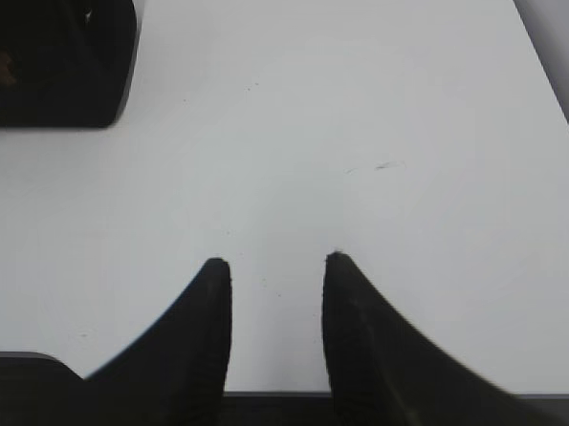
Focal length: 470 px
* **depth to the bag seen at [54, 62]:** 36.7 centimetres
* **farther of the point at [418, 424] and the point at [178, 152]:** the point at [178, 152]
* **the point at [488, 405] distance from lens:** 6.3 centimetres
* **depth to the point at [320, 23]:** 49.7 centimetres
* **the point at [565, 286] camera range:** 35.3 centimetres
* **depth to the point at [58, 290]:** 34.6 centimetres
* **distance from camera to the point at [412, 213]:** 38.2 centimetres
